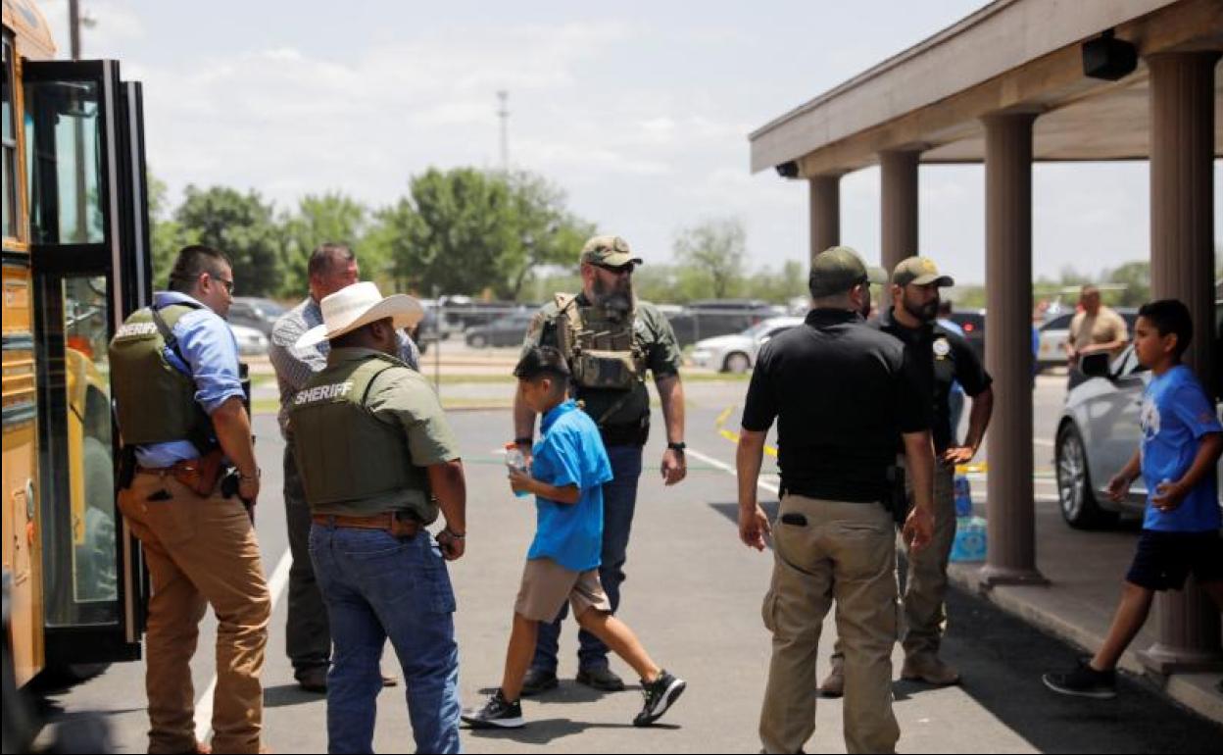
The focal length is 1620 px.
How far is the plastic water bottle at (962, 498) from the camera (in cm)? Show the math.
Edges: (962, 474), (964, 517)
Real span ≈ 27.3 cm
Apparent span = √((964 - 962)² + (517 - 474)²) = 43 px
Depth = focal length · real span / apparent span = 1620 · 27.3 / 43 = 1028.5 cm
